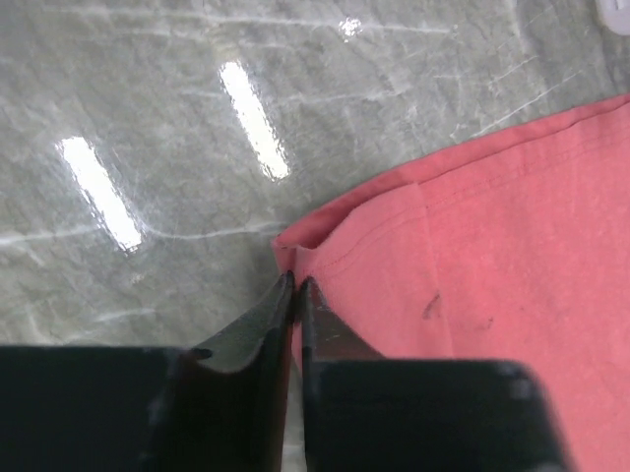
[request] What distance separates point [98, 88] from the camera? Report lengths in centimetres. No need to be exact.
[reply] About 17 cm.
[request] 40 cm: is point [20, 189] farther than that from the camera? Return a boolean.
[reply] false
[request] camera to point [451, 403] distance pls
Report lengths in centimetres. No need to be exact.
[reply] Point [451, 403] sits about 3 cm away.
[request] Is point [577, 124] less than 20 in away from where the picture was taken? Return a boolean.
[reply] true
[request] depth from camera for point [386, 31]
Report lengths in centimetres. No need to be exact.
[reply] Close to 20 cm.
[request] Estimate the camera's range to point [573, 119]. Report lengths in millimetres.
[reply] Somewhere near 242 mm.
